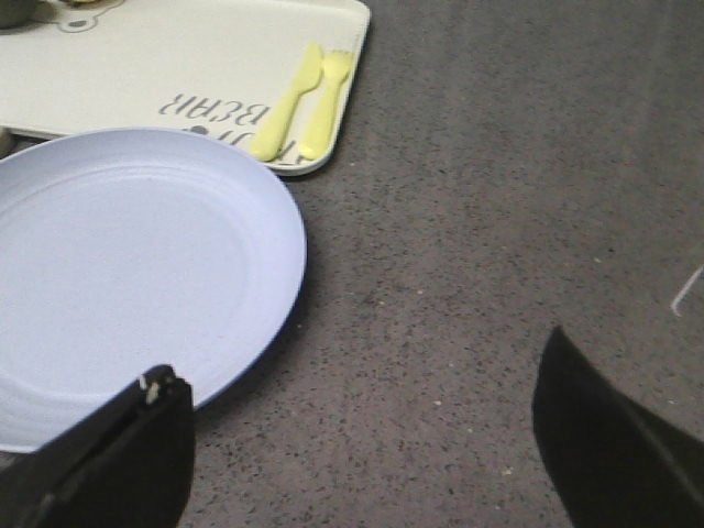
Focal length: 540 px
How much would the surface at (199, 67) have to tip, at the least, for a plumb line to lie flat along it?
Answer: 90 degrees
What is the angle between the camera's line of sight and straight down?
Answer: 39 degrees
